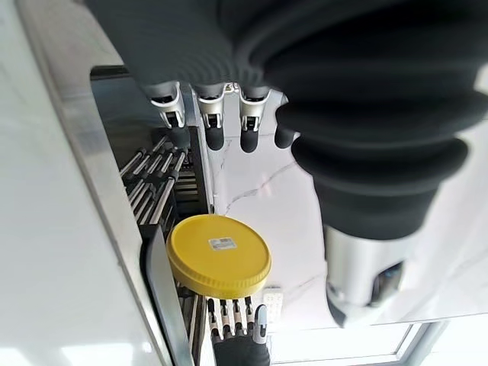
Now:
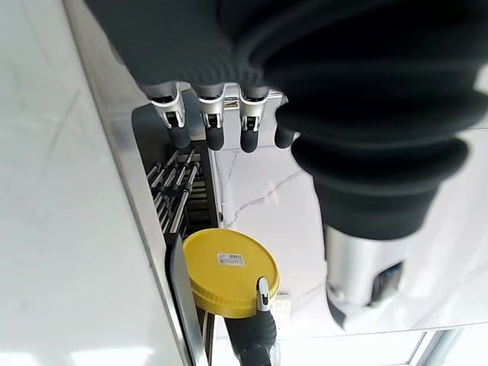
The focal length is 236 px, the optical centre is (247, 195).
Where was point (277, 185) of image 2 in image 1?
[270, 177]
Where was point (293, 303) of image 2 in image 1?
[285, 297]
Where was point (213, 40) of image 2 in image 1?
on the gripper
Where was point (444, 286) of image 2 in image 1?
[433, 279]
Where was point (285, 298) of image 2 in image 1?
[277, 292]
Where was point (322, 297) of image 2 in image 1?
[314, 290]
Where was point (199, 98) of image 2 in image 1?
on the gripper
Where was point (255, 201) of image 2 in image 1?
[247, 193]
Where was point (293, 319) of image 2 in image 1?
[285, 312]
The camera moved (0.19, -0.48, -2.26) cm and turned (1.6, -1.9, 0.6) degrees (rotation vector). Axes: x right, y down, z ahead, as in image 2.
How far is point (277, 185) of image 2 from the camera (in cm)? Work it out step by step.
In image 1: (270, 177)
Lens distortion: small
Without the rotation = (270, 177) rotated by (-1.6, 1.9, -0.6) degrees = (278, 183)
Disparity in y = 183 - 185 = -2 px, too small to triangulate
Depth by eye ≈ 72.3 cm
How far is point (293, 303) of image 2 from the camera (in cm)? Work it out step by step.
In image 1: (285, 297)
Lens distortion: small
Without the rotation = (285, 297) rotated by (-1.6, 1.9, -0.6) degrees = (295, 305)
Disparity in x = 295 - 293 = 2 px, too small to triangulate
Depth by eye ≈ 96.9 cm
